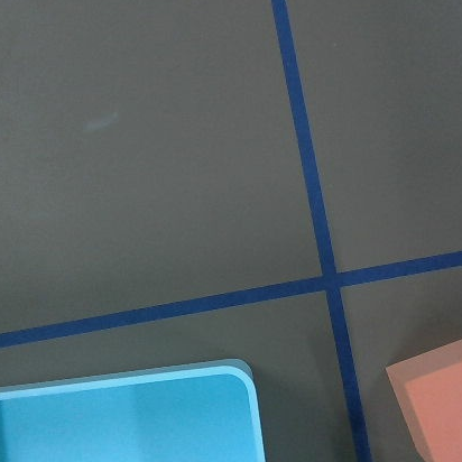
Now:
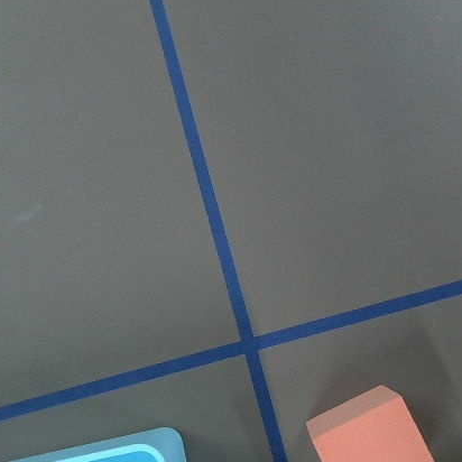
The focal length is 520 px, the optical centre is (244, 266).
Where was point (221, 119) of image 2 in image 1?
[321, 31]
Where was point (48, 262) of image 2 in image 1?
[122, 175]
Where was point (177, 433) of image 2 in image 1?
[248, 366]
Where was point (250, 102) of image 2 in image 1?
[355, 14]
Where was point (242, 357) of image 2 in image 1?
[322, 293]
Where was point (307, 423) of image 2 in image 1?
[388, 368]
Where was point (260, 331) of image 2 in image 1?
[344, 267]
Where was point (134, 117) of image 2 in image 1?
[224, 22]
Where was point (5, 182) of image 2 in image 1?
[80, 84]
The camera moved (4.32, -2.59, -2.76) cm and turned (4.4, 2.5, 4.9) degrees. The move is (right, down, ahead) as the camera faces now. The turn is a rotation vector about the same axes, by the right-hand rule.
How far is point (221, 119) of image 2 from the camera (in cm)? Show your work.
In image 1: (321, 31)
Lens distortion: small
Without the rotation = (321, 31) rotated by (-4.4, -2.5, -4.9) degrees = (278, 74)
Shift in x = 278 − 221 = 57 px
Pixels from centre = 278 − 244 = 34 px
Depth = (focal length × move right − pixels from centre × move ahead) / shift = (520 × 4.32 − 34 × (-2.76)) / 57 = (2246.4 − (-93.84)) / 57 = 2340.24 / 57 = 41.1 cm
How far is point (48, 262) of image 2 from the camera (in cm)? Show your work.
In image 1: (122, 175)
Lens distortion: small
Without the rotation = (122, 175) rotated by (-4.4, -2.5, -4.9) degrees = (93, 227)
Shift in x = 93 − 48 = 45 px
Pixels from centre = 93 − 244 = -151 px
Depth = (focal length × move right − pixels from centre × move ahead) / shift = (520 × 4.32 − (-151) × (-2.76)) / 45 = (2246.4 − 416.76) / 45 = 1829.64 / 45 = 40.7 cm
